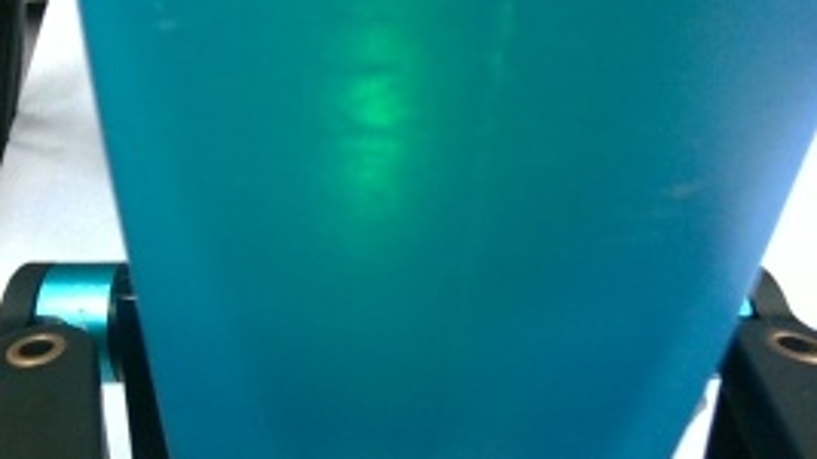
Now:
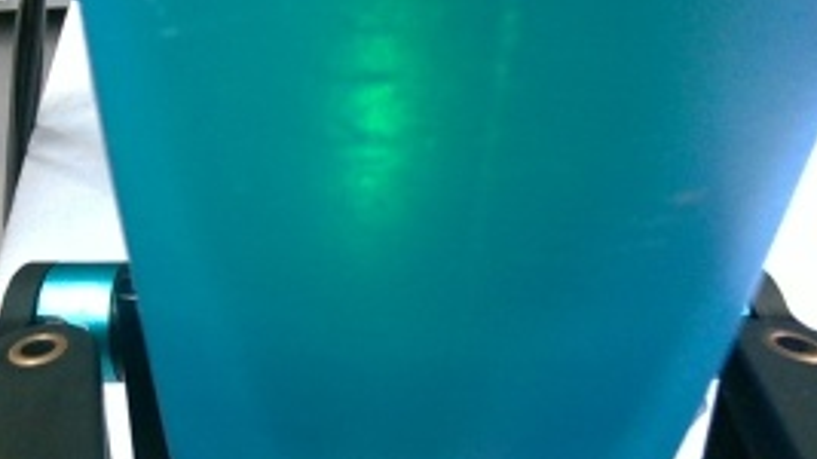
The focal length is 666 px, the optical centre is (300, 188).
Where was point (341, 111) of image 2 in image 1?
moved
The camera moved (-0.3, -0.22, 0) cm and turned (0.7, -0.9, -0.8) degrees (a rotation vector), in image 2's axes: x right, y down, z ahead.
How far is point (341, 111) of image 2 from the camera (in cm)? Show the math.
In image 1: it moved, so can't triangulate
Estimated depth ≈ 4.4 cm
